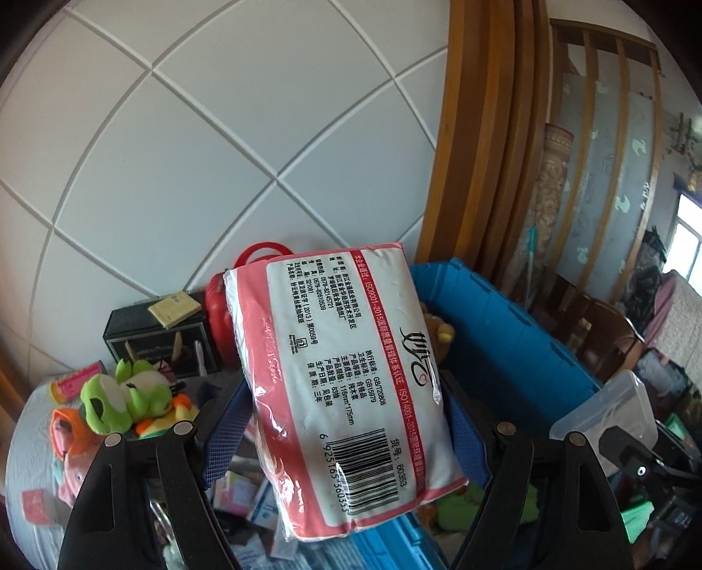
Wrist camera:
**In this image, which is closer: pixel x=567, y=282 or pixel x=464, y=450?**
Pixel x=464, y=450

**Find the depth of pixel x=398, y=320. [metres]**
Roughly 0.101 meters

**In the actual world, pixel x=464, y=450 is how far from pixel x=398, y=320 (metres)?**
Roughly 0.055 meters

